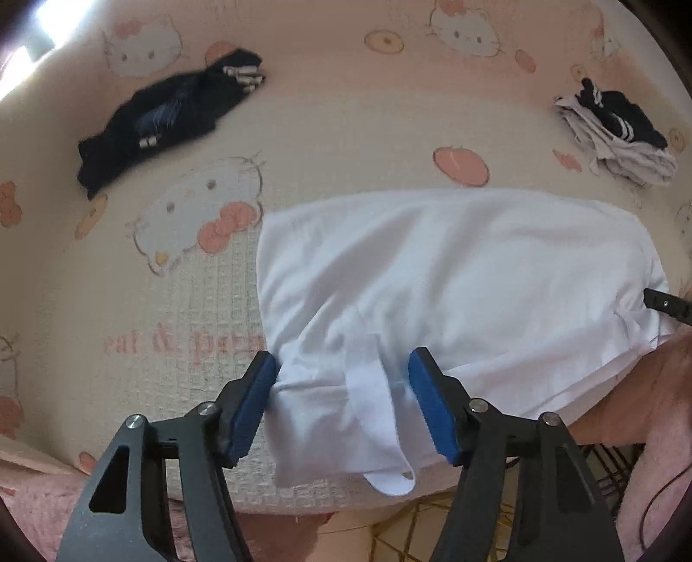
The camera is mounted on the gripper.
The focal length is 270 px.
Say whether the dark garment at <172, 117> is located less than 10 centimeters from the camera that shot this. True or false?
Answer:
False.
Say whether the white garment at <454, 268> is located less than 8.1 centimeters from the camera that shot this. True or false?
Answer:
False.
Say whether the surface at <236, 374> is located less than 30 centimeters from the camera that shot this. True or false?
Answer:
True.
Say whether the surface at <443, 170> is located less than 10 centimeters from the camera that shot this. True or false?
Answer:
False.
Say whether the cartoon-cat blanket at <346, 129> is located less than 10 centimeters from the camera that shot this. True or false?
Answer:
False.
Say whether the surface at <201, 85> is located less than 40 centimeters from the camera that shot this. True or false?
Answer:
True.
